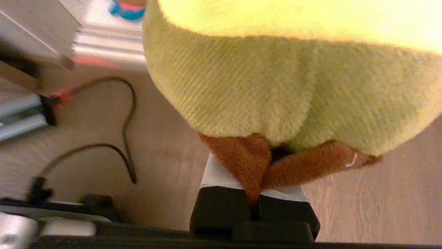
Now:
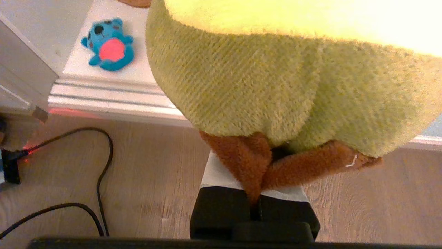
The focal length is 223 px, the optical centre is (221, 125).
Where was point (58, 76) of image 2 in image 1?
[80, 24]
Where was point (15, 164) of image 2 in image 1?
[50, 108]
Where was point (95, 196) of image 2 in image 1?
[121, 139]
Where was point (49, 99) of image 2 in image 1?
[73, 48]
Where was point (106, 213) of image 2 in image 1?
[132, 155]
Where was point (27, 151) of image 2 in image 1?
[60, 97]
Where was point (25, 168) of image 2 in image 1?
[59, 112]
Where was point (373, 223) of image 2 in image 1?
[376, 179]
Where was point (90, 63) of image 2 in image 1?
[110, 11]
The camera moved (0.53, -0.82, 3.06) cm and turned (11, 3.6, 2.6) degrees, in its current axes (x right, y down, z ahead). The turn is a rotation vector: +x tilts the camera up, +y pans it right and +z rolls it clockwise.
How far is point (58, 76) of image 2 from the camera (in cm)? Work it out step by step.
In image 1: (80, 24)
Lens distortion: small
Without the rotation = (80, 24) rotated by (-11, -3.6, -2.6) degrees = (66, 75)
Disparity in x = 66 − 58 = 8 px, too small to triangulate
Estimated depth ≈ 69.0 cm
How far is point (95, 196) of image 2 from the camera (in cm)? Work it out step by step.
In image 1: (121, 139)
Lens distortion: small
Without the rotation = (121, 139) rotated by (-11, -3.6, -2.6) degrees = (102, 189)
Disparity in x = 102 − 95 = 7 px, too small to triangulate
Estimated depth ≈ 63.5 cm
